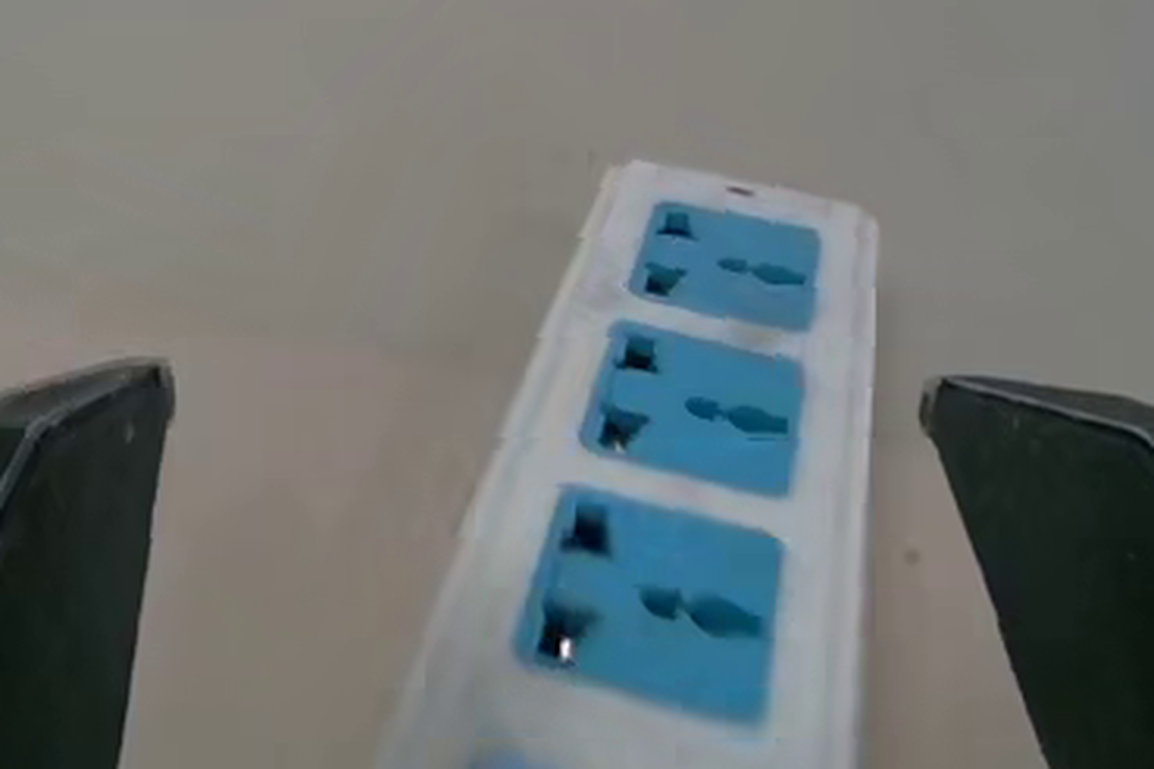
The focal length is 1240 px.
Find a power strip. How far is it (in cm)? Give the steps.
Location: (680, 570)
Endpoints: (464, 526), (858, 668)
Size in the image = sqrt((858 - 464)^2 + (668 - 526)^2) = 419 px
Real size: about 5.5 cm
Distance from the camera = focal length * real size / size in the image = 1240 * 5.5 / 419 = 16.3 cm
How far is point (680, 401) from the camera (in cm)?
19.6
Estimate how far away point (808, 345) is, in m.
0.21
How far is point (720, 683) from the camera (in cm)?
15.6
